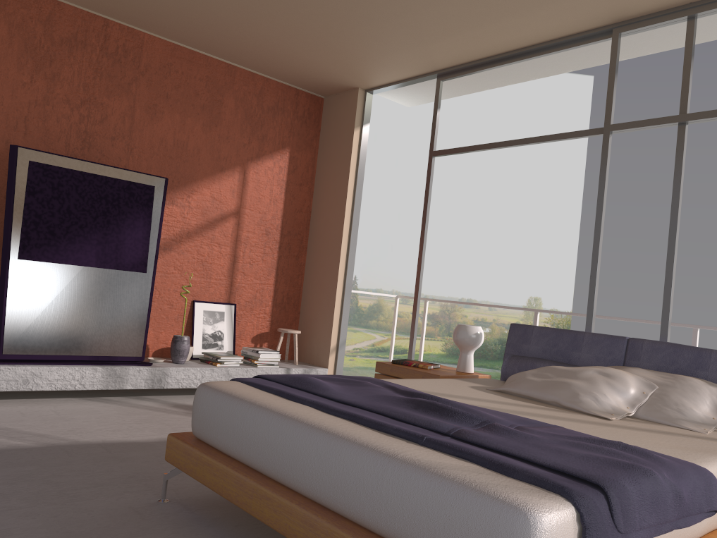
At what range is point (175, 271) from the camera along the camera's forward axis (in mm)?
5803

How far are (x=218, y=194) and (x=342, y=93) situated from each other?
1.74m

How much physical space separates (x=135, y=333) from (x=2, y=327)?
97cm

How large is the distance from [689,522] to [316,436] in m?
1.23

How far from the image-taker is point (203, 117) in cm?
593

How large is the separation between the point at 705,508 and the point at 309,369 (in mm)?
4412

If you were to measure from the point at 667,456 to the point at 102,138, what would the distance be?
4.86m

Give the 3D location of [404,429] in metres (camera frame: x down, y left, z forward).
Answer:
(0.54, -0.16, 2.12)

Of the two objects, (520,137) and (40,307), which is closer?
(40,307)

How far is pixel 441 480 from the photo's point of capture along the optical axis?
68.2 inches

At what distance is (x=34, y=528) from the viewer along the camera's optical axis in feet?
7.93

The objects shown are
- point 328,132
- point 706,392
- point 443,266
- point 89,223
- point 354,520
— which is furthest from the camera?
point 443,266

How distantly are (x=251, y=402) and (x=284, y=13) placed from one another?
3.47 meters

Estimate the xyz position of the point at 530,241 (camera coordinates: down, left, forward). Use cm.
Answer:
(-104, -648, 2354)

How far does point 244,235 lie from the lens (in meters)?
6.27

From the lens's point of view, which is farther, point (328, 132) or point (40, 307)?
point (328, 132)

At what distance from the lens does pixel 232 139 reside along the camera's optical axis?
6.14 meters

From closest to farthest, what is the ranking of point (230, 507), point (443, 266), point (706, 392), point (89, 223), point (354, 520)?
point (354, 520) < point (230, 507) < point (706, 392) < point (89, 223) < point (443, 266)

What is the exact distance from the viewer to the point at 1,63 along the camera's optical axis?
4813 millimetres

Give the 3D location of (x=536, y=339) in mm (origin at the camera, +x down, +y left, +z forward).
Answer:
(471, -1188, 4180)

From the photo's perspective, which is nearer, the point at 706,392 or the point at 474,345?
the point at 706,392

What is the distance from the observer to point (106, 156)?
536cm

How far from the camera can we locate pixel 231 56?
5.94m
